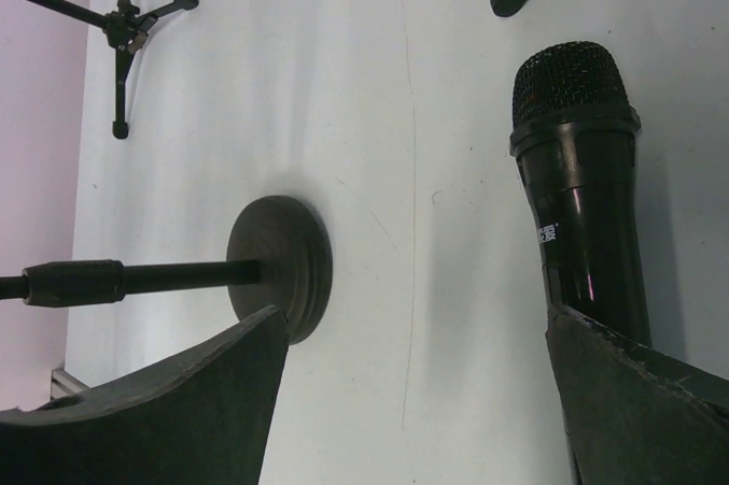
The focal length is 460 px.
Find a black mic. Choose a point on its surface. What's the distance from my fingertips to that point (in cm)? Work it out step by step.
Where the fingertips would meet: pixel (416, 313), depth ≈ 14.9 cm
Black mic: pixel (583, 214), depth ≈ 16.8 cm
Forward = object depth - fingertip depth = 16.8 - 14.9 = 1.9 cm
Right of the fingertips ≈ 6.0 cm
Down from the fingertips ≈ -3.4 cm
Total distance = √(forward² + right² + down²) = √(1.9² + 6.0² + (-3.4)²) = 7.2 cm
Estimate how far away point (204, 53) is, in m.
0.451
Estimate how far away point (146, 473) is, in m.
0.071
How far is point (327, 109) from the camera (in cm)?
32.5
